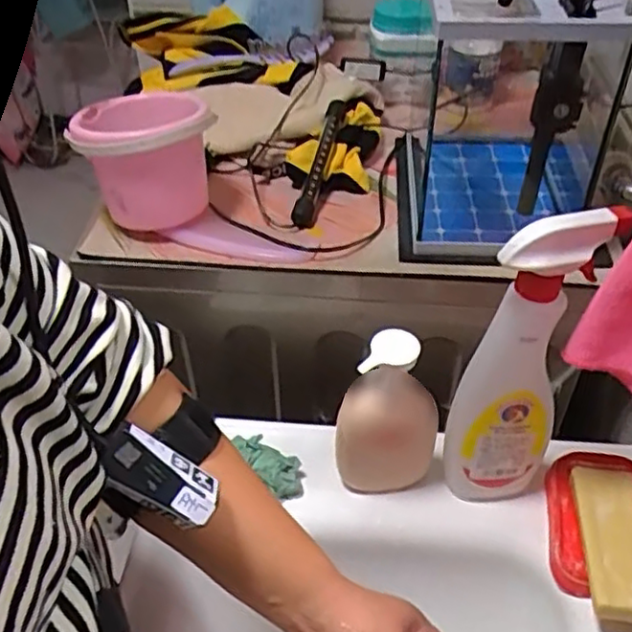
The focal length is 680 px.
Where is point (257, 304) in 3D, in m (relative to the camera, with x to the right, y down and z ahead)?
(-0.061, -0.012, 0.701)

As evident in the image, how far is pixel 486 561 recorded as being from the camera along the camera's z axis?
593mm

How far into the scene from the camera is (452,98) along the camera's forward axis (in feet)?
2.864

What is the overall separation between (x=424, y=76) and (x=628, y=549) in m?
0.594

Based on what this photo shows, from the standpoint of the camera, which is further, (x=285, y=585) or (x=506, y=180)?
(x=506, y=180)

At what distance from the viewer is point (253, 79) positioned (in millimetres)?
863

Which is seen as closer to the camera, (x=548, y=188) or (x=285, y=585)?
(x=285, y=585)

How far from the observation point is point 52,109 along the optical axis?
8.533 feet

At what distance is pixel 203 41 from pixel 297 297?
0.440 metres

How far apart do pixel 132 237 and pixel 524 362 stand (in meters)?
0.418

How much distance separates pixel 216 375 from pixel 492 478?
1.045 ft

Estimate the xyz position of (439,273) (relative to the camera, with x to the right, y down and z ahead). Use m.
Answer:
(0.120, -0.042, 0.658)

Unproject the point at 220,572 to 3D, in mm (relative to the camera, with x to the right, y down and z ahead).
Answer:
(-62, 166, 439)

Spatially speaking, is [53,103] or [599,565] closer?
[599,565]

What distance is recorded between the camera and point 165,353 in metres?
0.428

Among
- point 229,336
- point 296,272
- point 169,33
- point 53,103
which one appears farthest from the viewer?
point 53,103

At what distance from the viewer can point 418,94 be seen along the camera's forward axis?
35.23 inches

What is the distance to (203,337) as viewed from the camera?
737mm

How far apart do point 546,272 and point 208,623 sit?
404mm

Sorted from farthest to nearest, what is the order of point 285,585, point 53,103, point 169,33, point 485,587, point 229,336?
point 53,103
point 169,33
point 229,336
point 485,587
point 285,585

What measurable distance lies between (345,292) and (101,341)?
1.071ft

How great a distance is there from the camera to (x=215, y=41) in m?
0.910

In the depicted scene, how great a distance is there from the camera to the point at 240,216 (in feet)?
2.415
